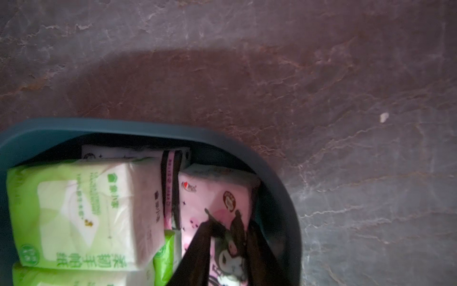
<question>Move the end effector until it points at the pink packet at (217,193) — how far in each direction, sideways and vertical? Measure in cm. Format: JSON Use signs: + is right and up.</question>
<answer>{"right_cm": -0.5, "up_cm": 2.6}</answer>
<question>camera to the pink packet at (217,193) distance pls
Measure in cm. Format: JSON</question>
<answer>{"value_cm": 8.6}</answer>
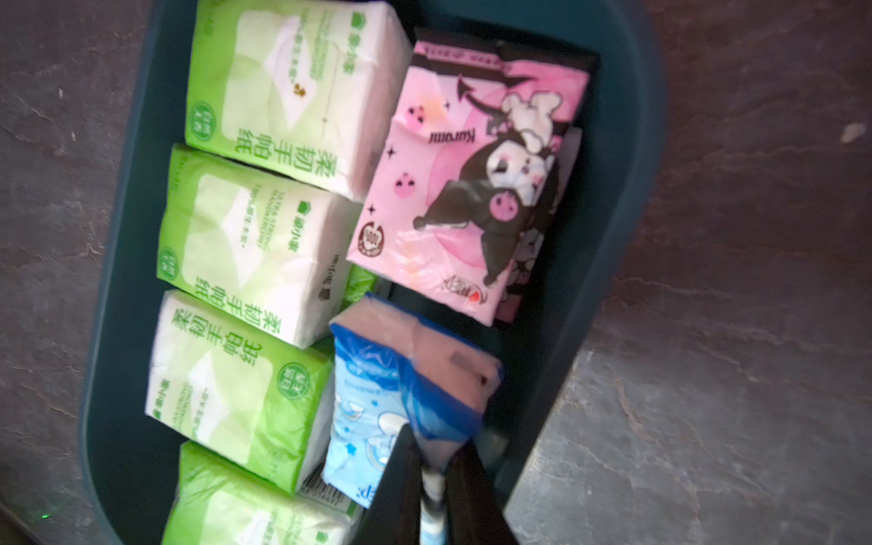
<question>Move the end effector until it points at the storage box at (627,189) — how far in each direction, sideways and vertical? Measure in cm. Format: JSON Use signs: + is right and up.</question>
<answer>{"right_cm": 4.6, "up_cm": 7.1}</answer>
<question>camera to the blue packet at (373,409) distance pls
Measure in cm. Format: JSON</question>
<answer>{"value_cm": 9.5}</answer>
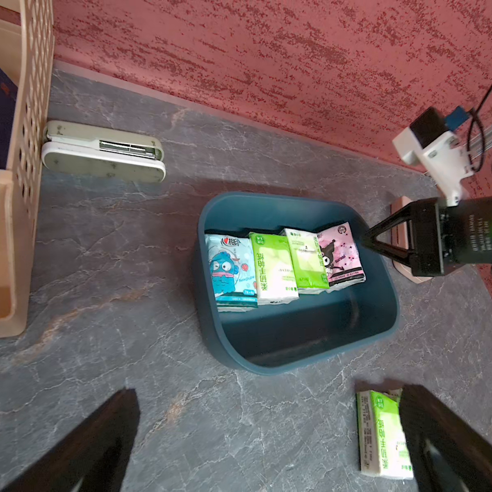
<question>Move the end effector until it points at the stapler — how far in each direction, sideways and vertical? Measure in cm. Format: JSON Use signs: + is right and up.</question>
<answer>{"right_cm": -15.8, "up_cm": 4.0}</answer>
<question>camera to the stapler distance pls
Measure in cm. Format: JSON</question>
<answer>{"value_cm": 26.3}</answer>
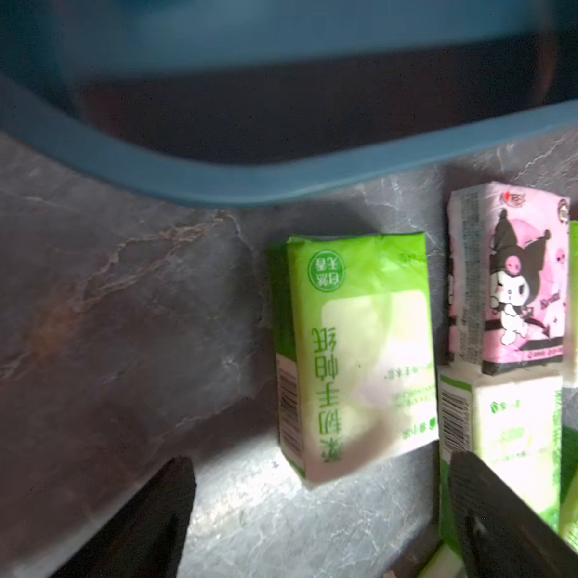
<question>Move the end effector until it points at the pink cartoon packet at (509,281) — how far in each direction, sideways and vertical? Measure in cm. Format: JSON Use signs: + is right and up.</question>
<answer>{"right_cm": 7.5, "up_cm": 3.1}</answer>
<question>camera to the pink cartoon packet at (509,281) distance pls
Measure in cm. Format: JSON</question>
<answer>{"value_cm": 13.0}</answer>
